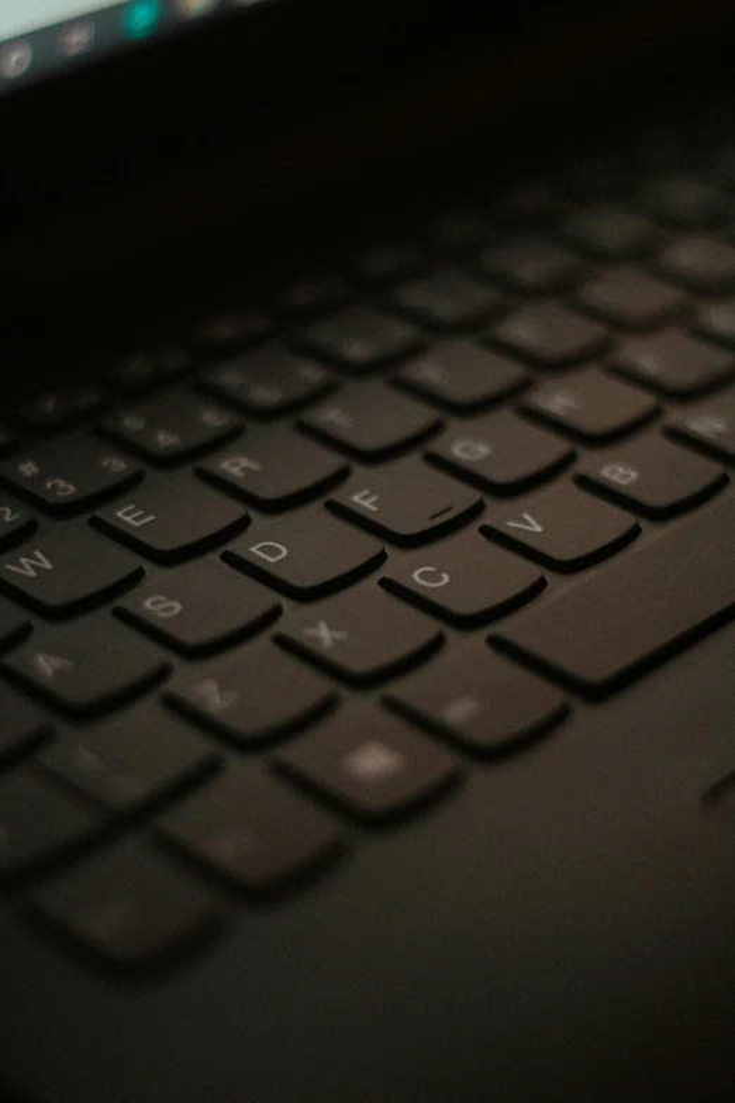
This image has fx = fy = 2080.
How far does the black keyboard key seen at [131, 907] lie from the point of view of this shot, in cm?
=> 19.9 cm
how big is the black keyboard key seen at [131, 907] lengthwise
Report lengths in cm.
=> 1.9 cm
